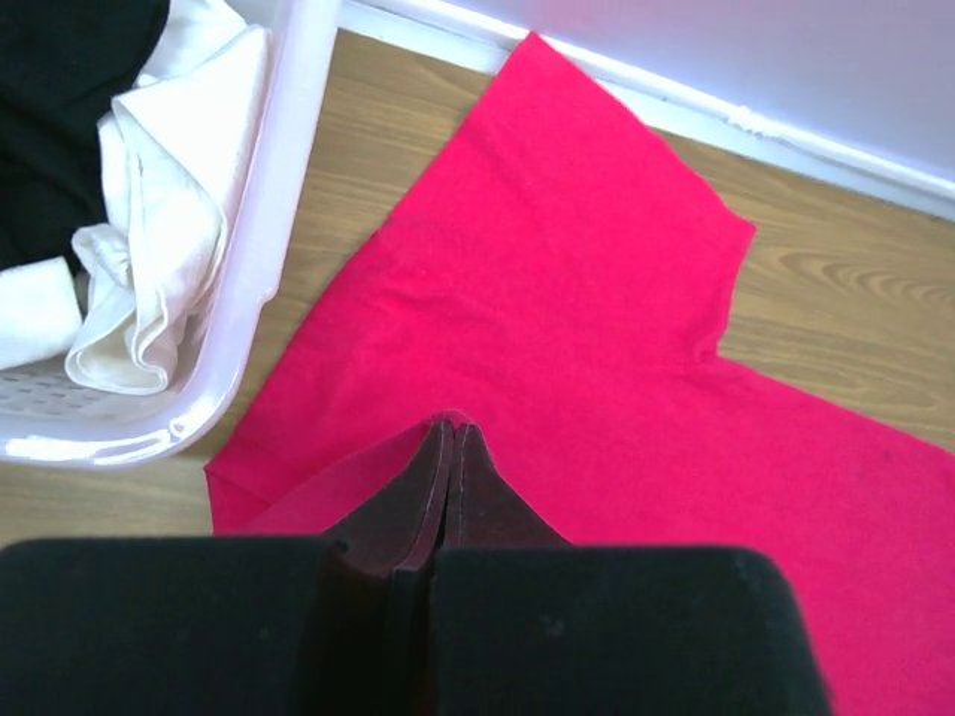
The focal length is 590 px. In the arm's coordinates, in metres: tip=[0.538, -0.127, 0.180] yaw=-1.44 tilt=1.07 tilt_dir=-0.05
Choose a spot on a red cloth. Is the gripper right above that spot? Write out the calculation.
Red cloth: pixel (542, 291)
Spot straight below the gripper: (380, 451)
Gap right in the image ≈ 0.090 m
Gap up in the image ≈ 0.090 m
Image right, in the arm's axes = (cos(yaw), sin(yaw)) = (cos(-1.44), sin(-1.44)) = (0.130, -0.991)
Image up, in the arm's axes = (-sin(yaw), cos(yaw)) = (0.991, 0.130)
Move = gap right * image right + gap up * image up = 0.090 * (0.130, -0.991) + 0.090 * (0.991, 0.130) = (0.101, -0.077) m
Target = tip + move = (0.538, -0.127) + (0.101, -0.077) = (0.639, -0.204) m
Distance to move = sqrt(0.101^2 + (-0.077)^2) = 0.127 m
Lined up (within 0.02 m)? 0.127 >= 0.02, so no
